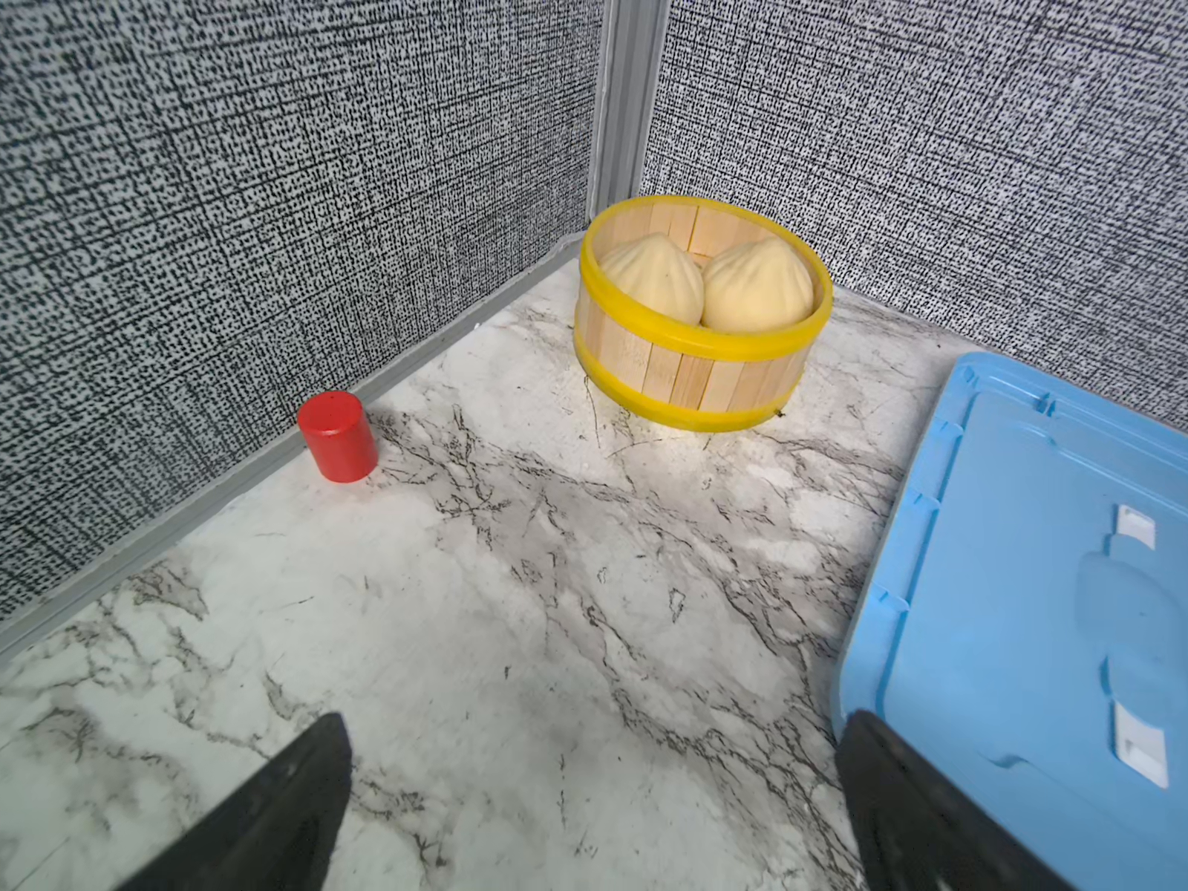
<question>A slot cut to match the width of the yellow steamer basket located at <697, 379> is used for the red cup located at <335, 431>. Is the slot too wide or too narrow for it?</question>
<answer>too wide</answer>
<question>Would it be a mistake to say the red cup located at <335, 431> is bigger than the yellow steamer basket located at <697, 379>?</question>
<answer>yes</answer>
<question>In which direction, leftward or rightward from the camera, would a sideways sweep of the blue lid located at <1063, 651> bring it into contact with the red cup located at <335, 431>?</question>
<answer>leftward</answer>
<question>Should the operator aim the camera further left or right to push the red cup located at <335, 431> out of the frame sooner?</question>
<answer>right</answer>
